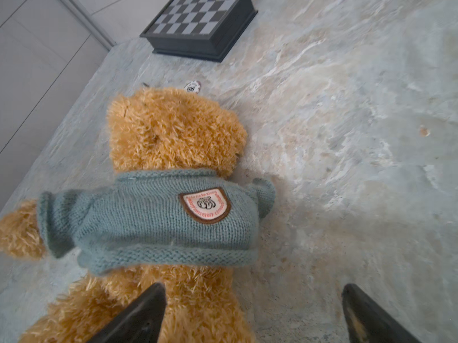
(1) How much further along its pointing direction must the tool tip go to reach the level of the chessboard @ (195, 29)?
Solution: 368 mm.
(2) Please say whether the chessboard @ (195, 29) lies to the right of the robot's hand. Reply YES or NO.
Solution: NO.
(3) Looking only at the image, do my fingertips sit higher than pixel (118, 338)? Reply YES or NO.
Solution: YES.
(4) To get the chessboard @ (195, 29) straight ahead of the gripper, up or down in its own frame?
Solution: Up.
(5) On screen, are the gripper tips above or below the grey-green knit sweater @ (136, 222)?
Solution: Below.
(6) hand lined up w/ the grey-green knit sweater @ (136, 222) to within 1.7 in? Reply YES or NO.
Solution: NO.
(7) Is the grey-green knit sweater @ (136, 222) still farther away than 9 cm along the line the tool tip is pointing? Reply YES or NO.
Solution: NO.
